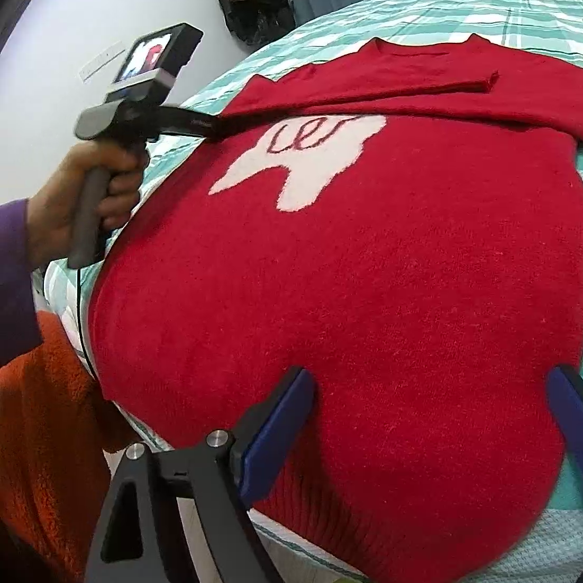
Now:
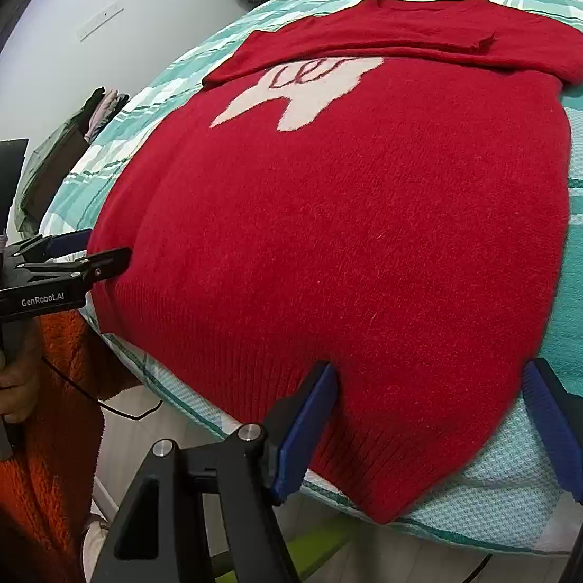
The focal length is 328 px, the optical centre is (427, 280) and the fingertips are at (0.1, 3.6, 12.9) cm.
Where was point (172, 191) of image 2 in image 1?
[171, 269]
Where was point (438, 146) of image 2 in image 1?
[453, 237]
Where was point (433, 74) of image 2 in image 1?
[440, 139]
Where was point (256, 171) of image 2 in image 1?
[257, 259]
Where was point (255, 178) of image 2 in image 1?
[257, 269]
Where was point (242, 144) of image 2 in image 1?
[241, 222]
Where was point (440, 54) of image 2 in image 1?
[446, 109]
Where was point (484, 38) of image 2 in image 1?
[490, 89]
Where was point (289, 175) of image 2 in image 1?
[293, 271]
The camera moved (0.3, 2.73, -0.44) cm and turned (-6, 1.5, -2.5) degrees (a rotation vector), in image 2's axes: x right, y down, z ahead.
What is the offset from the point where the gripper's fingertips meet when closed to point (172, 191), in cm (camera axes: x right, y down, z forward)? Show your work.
Same point in image 1: (171, 269)
Lens distortion: too large to triangulate
Estimated depth ≈ 15.1 cm
Right of the camera ≈ -15.7 cm
Down from the camera ≈ -5.5 cm
From the fingertips = (right, down, depth) − fingertips = (-15.7, -5.5, 15.1) − (0.1, 3.6, 12.9) = (-15.8, -9.1, 2.2) cm
Is that point where the fingertips would close? no
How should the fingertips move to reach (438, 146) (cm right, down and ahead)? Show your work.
Same point in image 1: (453, 237)
Lens distortion: too large to triangulate
Estimated depth ≈ 13.5 cm
Right of the camera ≈ 0.5 cm
Down from the camera ≈ -5.9 cm
From the fingertips = (right, down, depth) − fingertips = (0.5, -5.9, 13.5) − (0.1, 3.6, 12.9) = (0.4, -9.5, 0.6) cm
Is that point where the fingertips would close? no
